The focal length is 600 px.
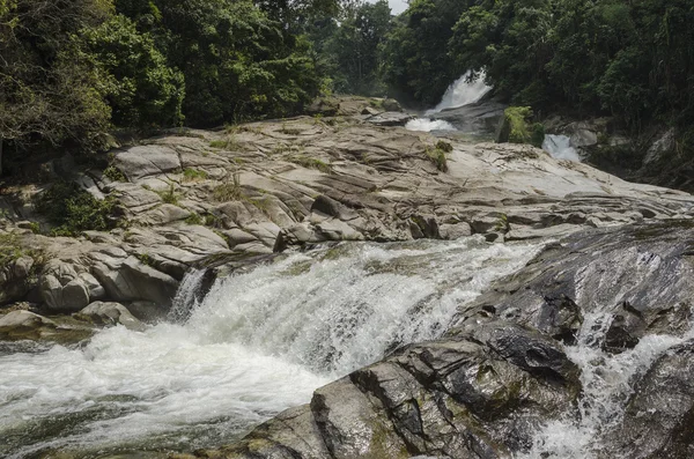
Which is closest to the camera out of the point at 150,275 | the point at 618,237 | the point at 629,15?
the point at 618,237

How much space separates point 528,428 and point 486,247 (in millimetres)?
7165

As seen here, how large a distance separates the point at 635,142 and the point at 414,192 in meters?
15.5

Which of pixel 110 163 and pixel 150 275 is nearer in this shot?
pixel 150 275

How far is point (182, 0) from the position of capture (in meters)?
23.1

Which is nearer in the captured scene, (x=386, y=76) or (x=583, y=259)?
(x=583, y=259)

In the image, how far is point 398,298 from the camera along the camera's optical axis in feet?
32.3

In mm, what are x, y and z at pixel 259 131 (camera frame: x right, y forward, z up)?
(-3333, 22750, 3752)

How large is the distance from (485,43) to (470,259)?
107ft

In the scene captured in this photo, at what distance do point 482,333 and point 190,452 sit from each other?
11.3ft

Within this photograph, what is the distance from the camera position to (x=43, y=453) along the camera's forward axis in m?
6.75

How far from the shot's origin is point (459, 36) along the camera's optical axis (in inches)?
1702

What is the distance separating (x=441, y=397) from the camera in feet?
20.0

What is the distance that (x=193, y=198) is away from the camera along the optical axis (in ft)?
55.3

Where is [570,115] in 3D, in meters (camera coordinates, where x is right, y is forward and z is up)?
(12.61, 33.59, 6.45)

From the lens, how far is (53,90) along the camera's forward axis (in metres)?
16.0

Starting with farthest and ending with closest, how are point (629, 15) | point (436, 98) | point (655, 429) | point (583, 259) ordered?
point (436, 98) > point (629, 15) > point (583, 259) > point (655, 429)

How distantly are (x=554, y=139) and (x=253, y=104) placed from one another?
1514cm

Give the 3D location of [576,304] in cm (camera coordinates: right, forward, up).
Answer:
(291, 756, -95)

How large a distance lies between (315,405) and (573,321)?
3375 millimetres

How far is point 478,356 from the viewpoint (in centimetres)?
642

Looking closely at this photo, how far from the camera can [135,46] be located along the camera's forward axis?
18359mm

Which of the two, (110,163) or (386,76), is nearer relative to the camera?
(110,163)
